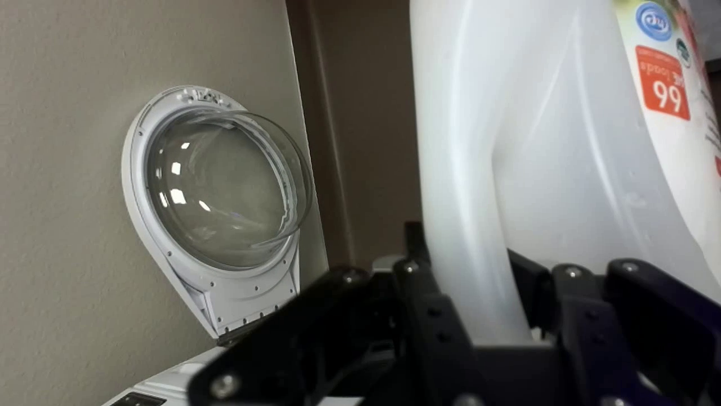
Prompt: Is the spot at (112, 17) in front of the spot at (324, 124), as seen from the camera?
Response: Yes.

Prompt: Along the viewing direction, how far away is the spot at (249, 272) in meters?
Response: The camera is 0.897 metres from the spot at (249, 272).

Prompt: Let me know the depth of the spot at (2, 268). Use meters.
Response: Its depth is about 0.646 metres.

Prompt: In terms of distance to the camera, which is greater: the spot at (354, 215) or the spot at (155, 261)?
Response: Looks like the spot at (354, 215).

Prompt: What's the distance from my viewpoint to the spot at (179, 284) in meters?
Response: I'd say 0.798 metres.

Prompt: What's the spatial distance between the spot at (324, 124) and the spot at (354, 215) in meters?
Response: Roughly 0.299 metres.

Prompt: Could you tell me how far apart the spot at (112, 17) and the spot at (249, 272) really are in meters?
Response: They're about 0.580 metres apart.

